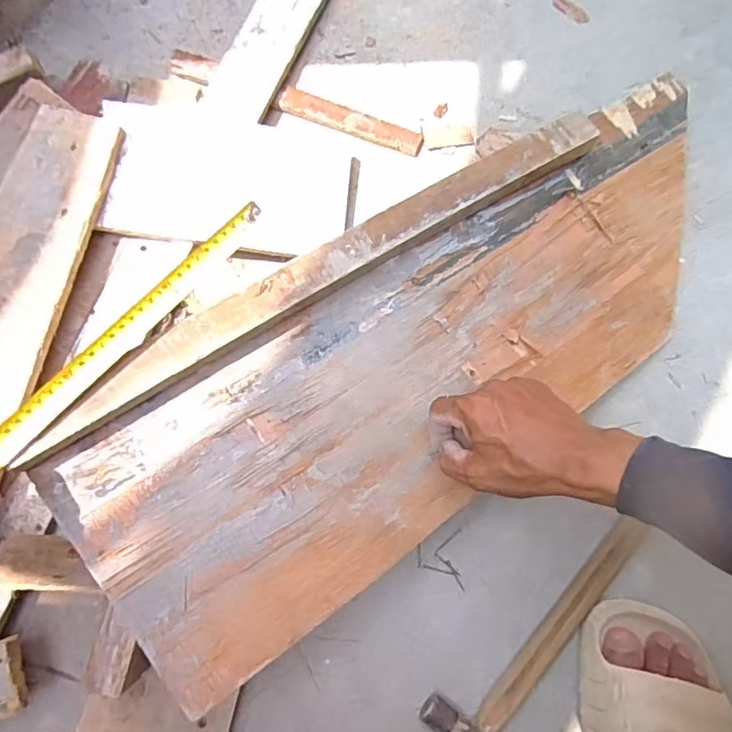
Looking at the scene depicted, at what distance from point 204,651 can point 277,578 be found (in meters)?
0.08

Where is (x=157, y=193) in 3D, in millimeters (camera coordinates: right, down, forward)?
(-233, -192, 600)

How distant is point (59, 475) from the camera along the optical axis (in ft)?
1.40

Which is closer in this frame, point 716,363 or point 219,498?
point 219,498

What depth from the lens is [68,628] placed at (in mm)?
534

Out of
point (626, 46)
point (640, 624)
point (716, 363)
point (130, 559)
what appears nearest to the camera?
point (130, 559)

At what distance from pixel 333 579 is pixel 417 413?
0.529ft

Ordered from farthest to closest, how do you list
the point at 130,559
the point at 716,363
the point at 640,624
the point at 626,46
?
the point at 626,46 → the point at 716,363 → the point at 640,624 → the point at 130,559

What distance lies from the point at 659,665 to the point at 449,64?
70.5 cm

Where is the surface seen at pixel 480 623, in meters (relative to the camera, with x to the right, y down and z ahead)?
(0.111, 0.250, 0.523)

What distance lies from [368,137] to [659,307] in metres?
0.39

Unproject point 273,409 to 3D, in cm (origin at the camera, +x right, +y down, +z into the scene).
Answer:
(-8.1, 3.8, 47.0)

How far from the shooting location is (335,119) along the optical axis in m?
0.66

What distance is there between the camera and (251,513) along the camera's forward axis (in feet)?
1.48

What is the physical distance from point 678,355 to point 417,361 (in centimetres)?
30.0

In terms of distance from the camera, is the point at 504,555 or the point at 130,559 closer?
the point at 130,559

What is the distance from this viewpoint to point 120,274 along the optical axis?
1.936 feet

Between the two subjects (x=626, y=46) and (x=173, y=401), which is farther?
(x=626, y=46)

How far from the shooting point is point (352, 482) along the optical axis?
474 millimetres

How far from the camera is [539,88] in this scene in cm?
68.0

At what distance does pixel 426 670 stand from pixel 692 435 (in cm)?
36.2

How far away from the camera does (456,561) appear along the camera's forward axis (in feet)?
1.76

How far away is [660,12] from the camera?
0.70 meters
